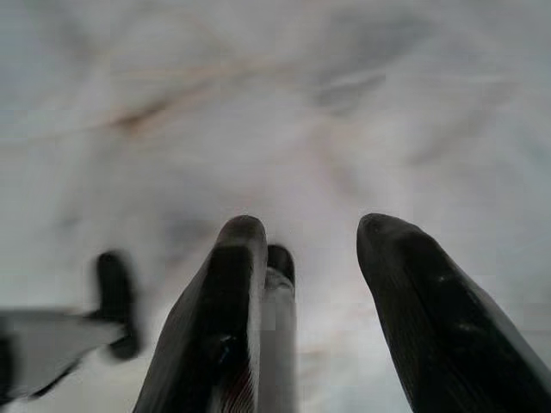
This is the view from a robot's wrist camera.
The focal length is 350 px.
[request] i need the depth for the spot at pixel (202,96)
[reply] 71.7 cm.
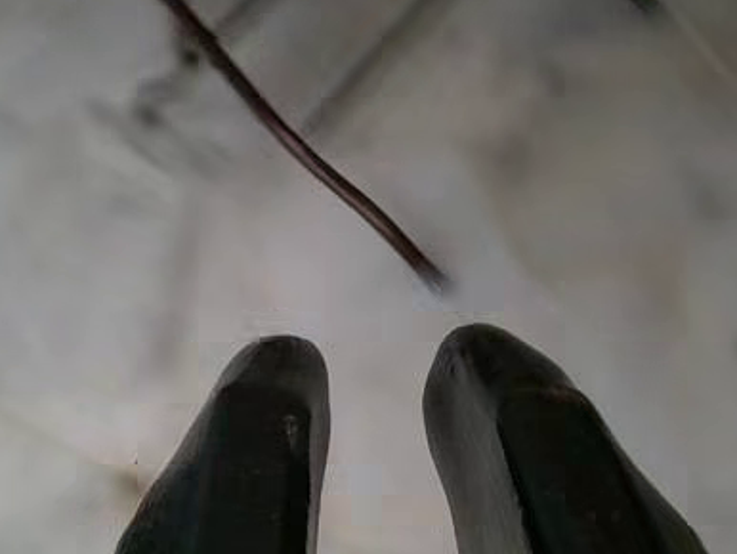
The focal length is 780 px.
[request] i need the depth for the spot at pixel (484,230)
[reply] 93.9 cm.
